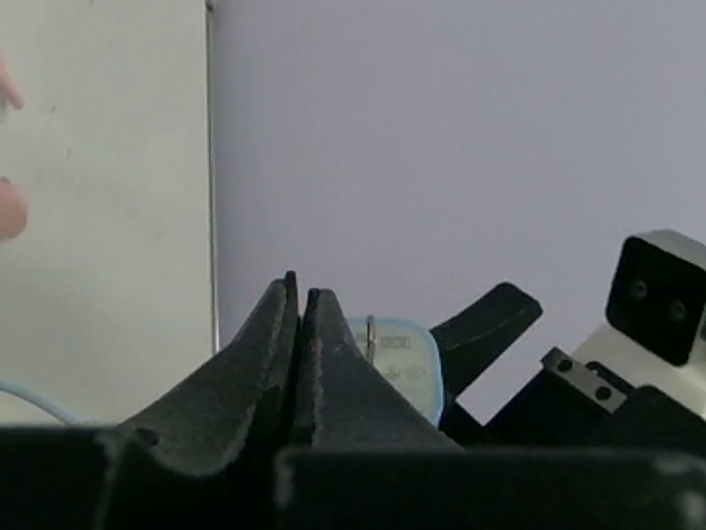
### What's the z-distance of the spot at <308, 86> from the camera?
Approx. 93.1cm

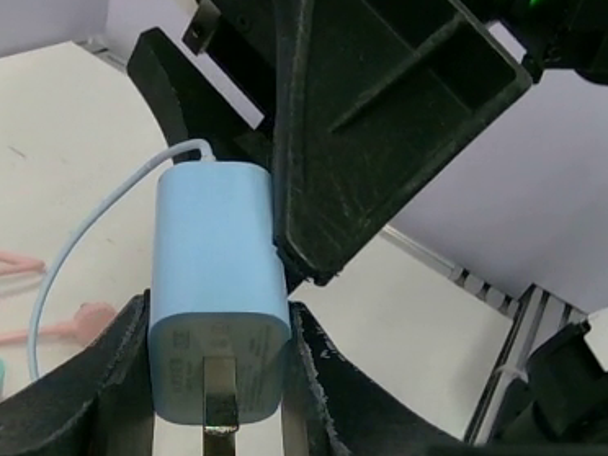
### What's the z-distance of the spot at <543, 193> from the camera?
Approx. 76.2cm

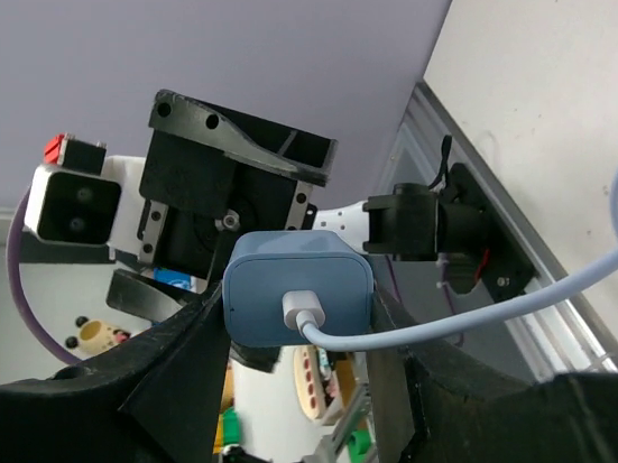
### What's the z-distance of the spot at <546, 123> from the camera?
Approx. 45.5cm

